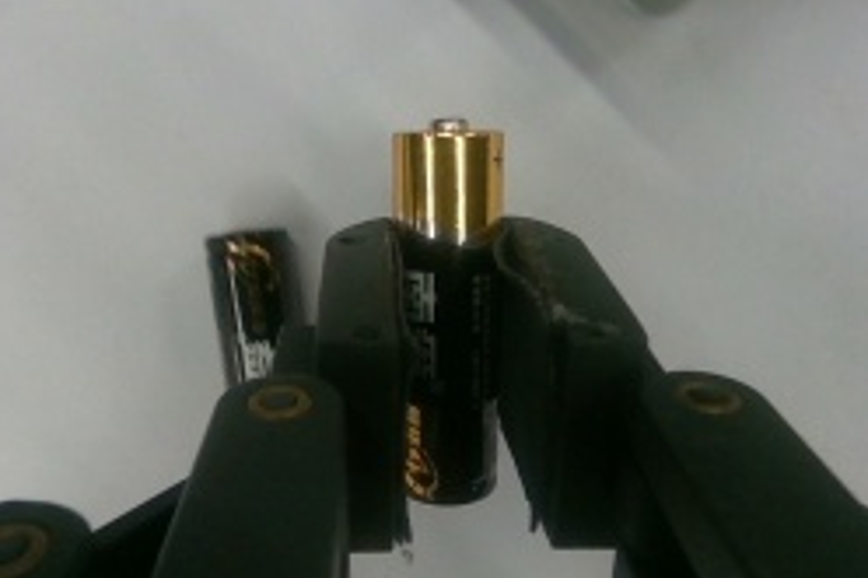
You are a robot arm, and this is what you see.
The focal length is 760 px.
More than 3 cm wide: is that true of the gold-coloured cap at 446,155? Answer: No.
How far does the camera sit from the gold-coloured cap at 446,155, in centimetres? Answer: Maybe 9.4 cm.
